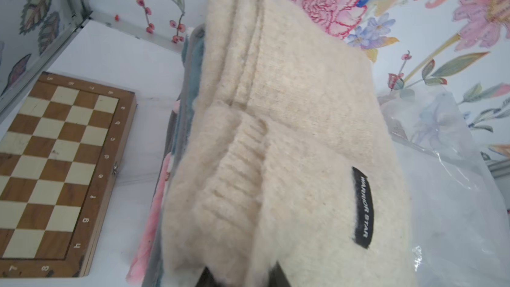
Q: How far ahead of your fingertips is the black label, counting only the way the gripper faces? Tell me briefly.
A: The black label: 2.0 inches.
Q: How far do the arm's fingertips sit from the wooden chessboard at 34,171? Tell me briefly.
A: About 11.3 inches straight-line.
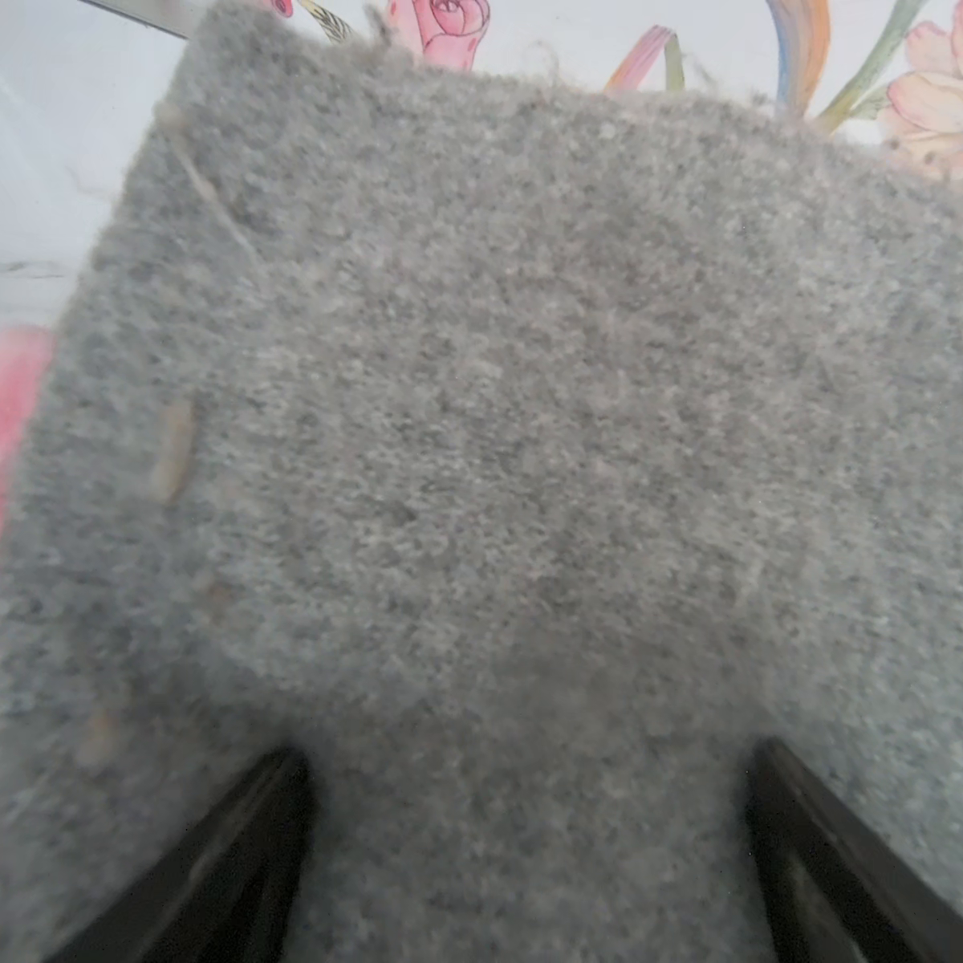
Q: How far ahead of your fingertips is the grey folded blanket at 560,418, counting only the way the gripper faces? Tell me briefly.
A: The grey folded blanket at 560,418: 1.5 inches.
